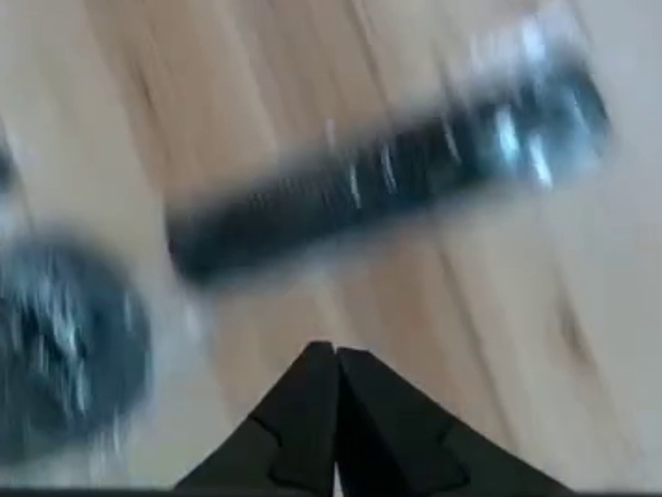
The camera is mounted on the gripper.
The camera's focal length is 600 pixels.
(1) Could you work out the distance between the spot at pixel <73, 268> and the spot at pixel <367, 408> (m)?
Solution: 0.144 m.
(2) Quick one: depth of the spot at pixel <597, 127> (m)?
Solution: 0.161 m.
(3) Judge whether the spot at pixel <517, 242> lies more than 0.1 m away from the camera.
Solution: Yes.
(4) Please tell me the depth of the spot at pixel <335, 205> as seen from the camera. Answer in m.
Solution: 0.175 m.
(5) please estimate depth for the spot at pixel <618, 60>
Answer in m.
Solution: 0.160 m.
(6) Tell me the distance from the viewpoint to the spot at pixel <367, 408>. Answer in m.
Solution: 0.077 m.
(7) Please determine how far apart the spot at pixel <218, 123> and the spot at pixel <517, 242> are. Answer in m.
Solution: 0.092 m.
